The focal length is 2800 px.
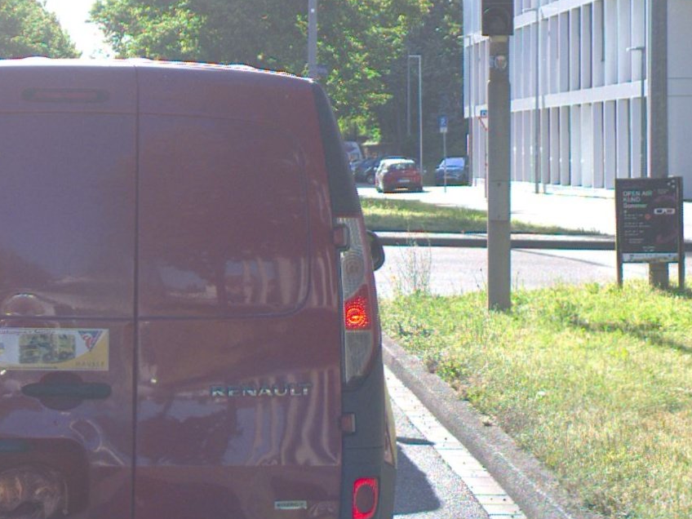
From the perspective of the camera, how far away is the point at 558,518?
11843mm

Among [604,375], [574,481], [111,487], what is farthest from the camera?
[604,375]

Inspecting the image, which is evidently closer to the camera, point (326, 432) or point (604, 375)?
point (326, 432)

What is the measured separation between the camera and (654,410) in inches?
581

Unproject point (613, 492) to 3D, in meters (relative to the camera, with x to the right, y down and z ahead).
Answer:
(1.09, 0.94, 11.50)

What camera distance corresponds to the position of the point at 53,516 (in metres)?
7.54

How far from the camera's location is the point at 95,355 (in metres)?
7.45

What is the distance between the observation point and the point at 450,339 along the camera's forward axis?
67.6ft

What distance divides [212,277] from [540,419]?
7584mm

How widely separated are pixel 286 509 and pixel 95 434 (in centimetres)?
55

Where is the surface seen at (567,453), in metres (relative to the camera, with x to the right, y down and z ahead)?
(1.03, 0.89, 13.11)

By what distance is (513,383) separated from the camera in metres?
16.7

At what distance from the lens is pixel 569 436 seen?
1381 cm

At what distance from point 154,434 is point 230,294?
1.43ft

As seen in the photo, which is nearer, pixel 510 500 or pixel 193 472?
pixel 193 472

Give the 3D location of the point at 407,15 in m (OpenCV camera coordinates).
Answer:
(1.51, -5.91, 68.25)

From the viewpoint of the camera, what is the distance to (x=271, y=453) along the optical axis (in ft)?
24.7

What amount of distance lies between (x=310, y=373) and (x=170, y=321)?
41cm

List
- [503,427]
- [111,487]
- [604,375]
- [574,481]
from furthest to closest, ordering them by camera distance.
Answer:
[604,375] > [503,427] > [574,481] > [111,487]

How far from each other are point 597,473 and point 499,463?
1817 mm

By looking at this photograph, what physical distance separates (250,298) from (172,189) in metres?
0.36

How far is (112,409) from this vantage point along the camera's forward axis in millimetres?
7434

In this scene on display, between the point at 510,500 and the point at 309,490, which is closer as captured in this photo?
the point at 309,490
